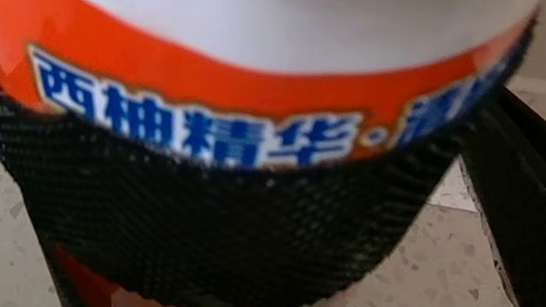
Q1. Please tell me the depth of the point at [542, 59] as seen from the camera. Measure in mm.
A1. 178 millimetres

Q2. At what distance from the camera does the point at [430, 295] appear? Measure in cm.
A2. 19 centimetres

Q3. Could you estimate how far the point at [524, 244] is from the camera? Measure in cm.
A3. 10 centimetres

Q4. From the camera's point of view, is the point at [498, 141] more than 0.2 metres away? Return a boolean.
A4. False

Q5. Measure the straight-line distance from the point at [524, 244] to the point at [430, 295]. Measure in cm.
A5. 9 centimetres

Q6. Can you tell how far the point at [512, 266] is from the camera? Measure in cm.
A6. 10 centimetres

